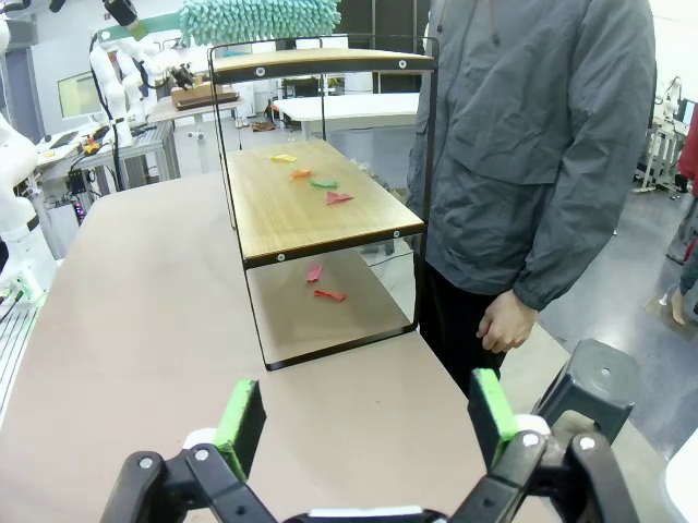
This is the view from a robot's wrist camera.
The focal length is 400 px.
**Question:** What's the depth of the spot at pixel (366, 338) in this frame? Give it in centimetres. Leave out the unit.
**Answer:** 50.3

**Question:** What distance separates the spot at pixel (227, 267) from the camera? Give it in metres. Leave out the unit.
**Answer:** 0.661

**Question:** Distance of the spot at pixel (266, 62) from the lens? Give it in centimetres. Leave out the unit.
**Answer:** 28.4

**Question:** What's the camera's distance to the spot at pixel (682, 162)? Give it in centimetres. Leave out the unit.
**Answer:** 277.6

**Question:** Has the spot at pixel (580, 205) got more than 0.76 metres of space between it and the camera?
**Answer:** No

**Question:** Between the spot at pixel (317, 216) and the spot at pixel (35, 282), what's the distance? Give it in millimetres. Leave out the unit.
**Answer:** 838

